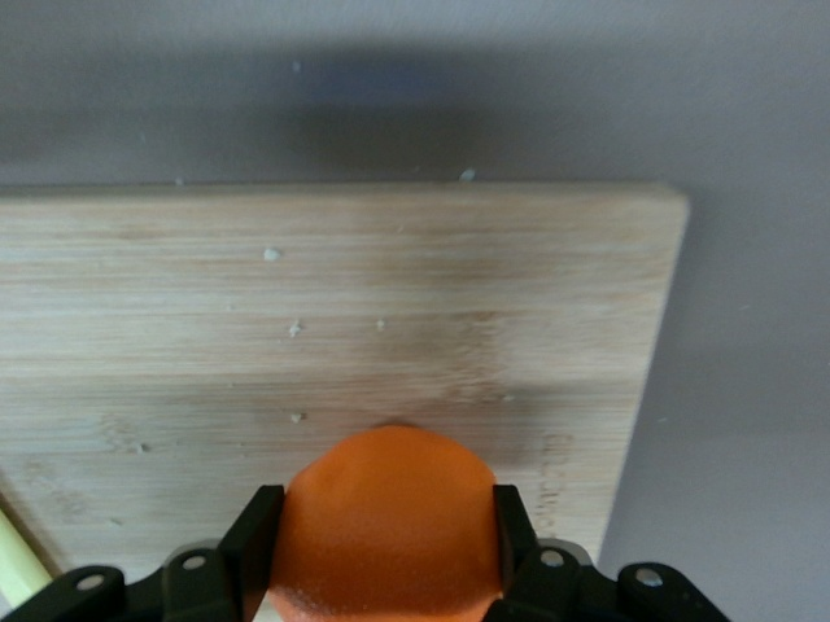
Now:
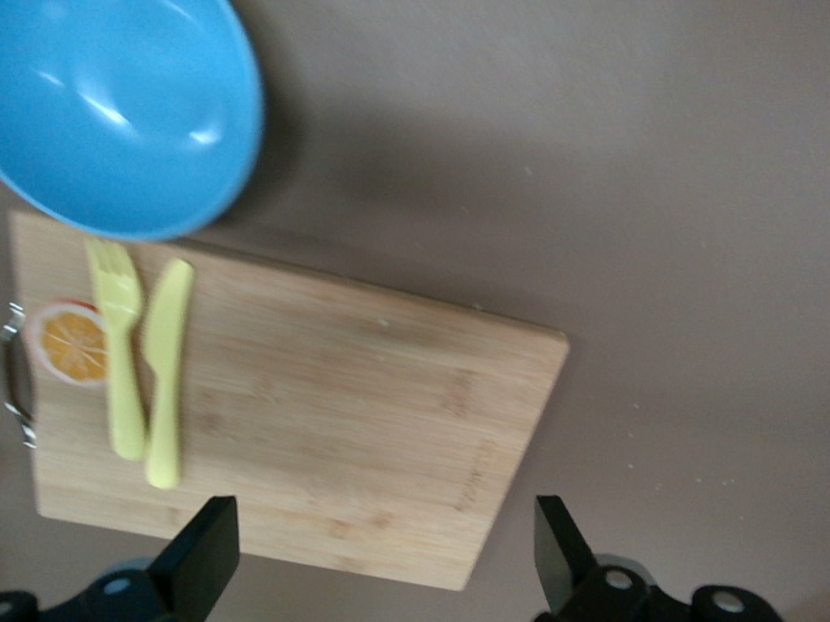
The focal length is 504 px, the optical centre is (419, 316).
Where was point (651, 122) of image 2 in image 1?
out of view
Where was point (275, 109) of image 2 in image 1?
out of view
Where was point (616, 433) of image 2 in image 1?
[807, 363]
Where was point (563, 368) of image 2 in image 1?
[679, 262]
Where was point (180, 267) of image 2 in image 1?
out of view
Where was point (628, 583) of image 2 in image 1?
on the gripper
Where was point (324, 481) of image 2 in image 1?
hidden
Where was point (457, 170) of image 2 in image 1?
out of view
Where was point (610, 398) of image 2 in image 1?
[787, 299]
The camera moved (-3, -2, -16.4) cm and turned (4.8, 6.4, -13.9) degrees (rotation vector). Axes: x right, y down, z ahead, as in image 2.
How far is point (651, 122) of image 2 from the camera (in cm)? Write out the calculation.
Match in image 1: out of view, so can't triangulate
Depth by eye: about 26.6 cm
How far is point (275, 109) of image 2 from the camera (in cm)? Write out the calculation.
Match in image 1: out of view, so can't triangulate
Depth by eye: about 26.2 cm
